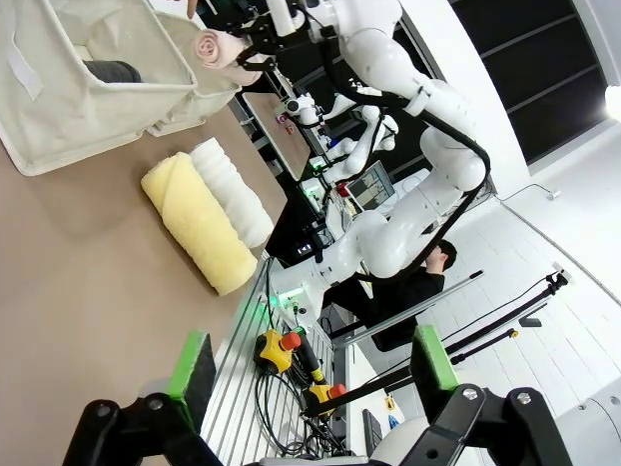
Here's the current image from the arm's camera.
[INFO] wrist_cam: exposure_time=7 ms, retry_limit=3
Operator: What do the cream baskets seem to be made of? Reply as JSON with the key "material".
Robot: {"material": "fabric"}
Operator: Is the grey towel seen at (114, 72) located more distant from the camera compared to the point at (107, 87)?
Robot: Yes
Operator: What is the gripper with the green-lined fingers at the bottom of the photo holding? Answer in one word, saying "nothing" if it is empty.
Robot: Nothing
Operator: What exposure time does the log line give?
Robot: The exposure time is 7 ms.
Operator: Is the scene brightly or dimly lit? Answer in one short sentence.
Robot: The scene is brightly lit.
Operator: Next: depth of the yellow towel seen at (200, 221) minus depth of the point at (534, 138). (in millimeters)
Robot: -3802 millimeters
